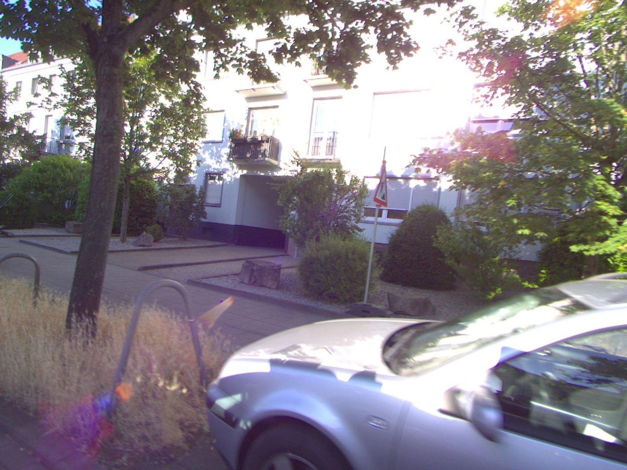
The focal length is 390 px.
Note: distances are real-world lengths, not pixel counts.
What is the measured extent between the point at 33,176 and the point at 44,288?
14.7 meters

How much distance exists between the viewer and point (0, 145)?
2066cm

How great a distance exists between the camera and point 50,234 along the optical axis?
14690 mm

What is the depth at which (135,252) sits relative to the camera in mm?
13063

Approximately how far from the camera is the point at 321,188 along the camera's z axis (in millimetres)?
9829

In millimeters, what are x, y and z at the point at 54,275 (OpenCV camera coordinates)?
(-5282, 796, 7580)

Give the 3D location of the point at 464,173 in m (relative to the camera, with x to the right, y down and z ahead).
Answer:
(2.48, -0.98, 6.57)

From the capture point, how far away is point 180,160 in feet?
43.0

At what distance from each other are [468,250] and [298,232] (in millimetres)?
4157

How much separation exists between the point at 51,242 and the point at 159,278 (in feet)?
21.0

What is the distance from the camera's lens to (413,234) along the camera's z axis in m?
11.1

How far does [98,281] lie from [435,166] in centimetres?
591

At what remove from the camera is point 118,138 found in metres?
3.86

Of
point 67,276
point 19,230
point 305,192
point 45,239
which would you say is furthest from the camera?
point 19,230

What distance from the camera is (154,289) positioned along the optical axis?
24.7 feet

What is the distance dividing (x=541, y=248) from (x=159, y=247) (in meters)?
12.8

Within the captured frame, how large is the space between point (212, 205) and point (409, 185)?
9.34 m

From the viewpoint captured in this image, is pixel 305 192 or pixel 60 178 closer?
pixel 305 192

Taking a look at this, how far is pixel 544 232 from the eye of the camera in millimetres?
6912

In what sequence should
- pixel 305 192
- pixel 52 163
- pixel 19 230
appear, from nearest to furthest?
pixel 305 192 < pixel 19 230 < pixel 52 163

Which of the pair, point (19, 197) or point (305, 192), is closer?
point (305, 192)

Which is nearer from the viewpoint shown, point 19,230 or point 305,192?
point 305,192

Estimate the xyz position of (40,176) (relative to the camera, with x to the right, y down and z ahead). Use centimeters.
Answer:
(-1246, -258, 1702)
